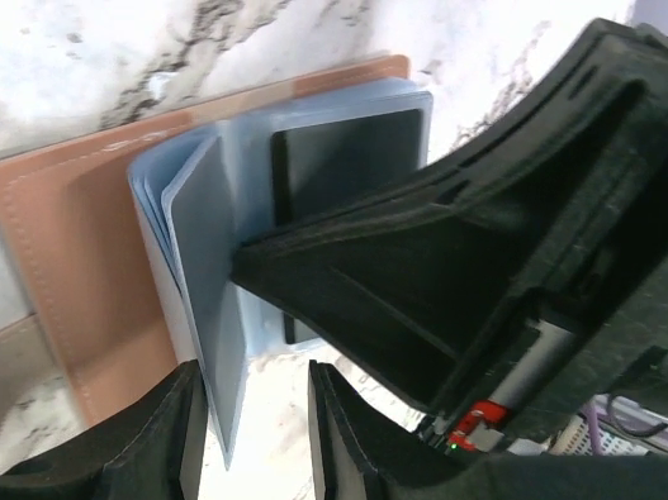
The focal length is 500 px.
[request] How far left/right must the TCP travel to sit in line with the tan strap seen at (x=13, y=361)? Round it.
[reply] Left by 7 cm
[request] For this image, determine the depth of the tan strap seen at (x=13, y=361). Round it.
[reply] Approx. 14 cm
